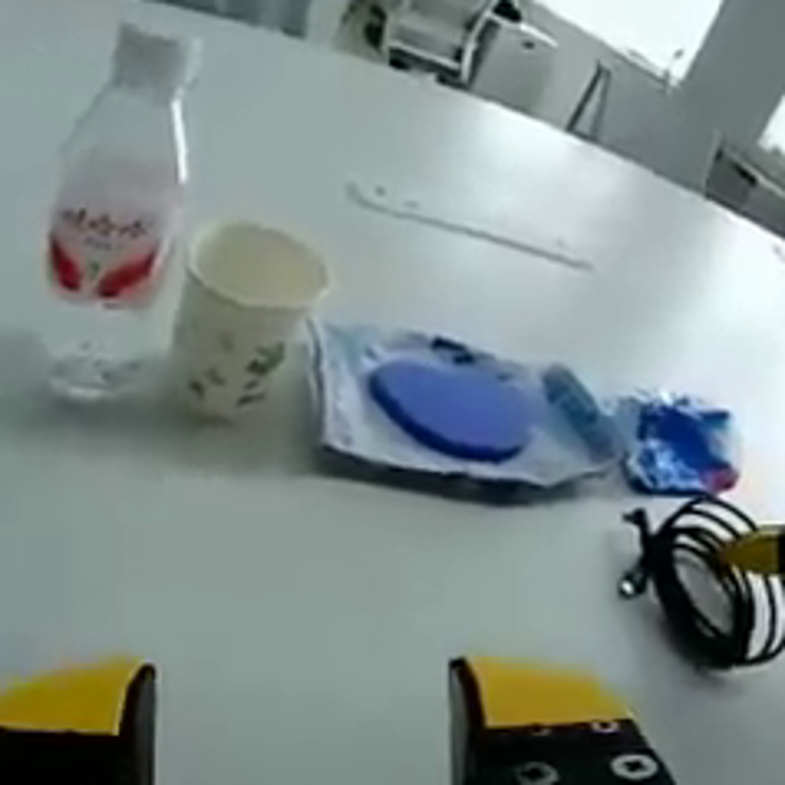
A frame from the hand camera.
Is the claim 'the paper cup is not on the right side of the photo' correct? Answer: yes
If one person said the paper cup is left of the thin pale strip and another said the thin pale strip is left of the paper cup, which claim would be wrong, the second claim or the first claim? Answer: the second claim
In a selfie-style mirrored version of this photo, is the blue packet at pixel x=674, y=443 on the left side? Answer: yes
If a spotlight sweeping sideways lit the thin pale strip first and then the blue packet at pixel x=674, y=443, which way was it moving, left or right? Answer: right
